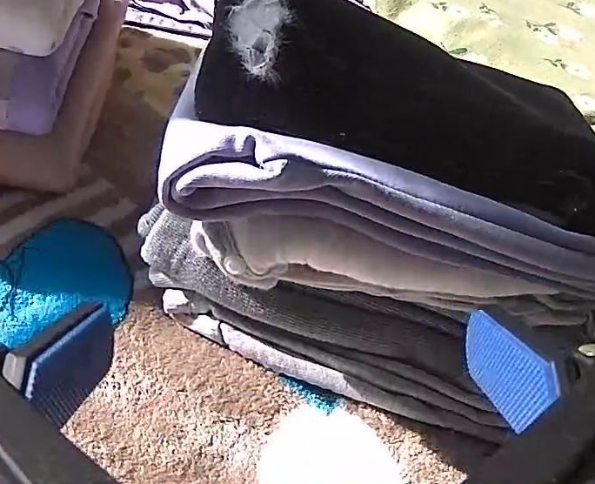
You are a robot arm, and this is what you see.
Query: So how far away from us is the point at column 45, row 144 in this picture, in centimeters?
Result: 34.6 centimetres
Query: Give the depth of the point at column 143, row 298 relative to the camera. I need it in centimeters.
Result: 33.2 centimetres
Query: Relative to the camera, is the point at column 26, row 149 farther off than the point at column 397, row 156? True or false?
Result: true
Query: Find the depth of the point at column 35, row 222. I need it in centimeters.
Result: 34.4 centimetres
